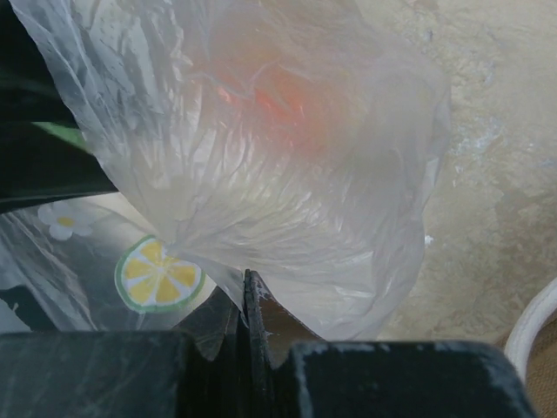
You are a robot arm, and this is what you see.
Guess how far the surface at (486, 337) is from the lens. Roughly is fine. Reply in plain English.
The camera is 35 cm from the surface at (486, 337).
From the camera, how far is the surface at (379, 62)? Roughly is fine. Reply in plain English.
The depth is 34 cm.
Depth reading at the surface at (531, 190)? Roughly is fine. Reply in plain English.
Depth: 34 cm.
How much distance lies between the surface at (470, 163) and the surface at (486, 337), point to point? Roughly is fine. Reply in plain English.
Somewhere around 16 cm.
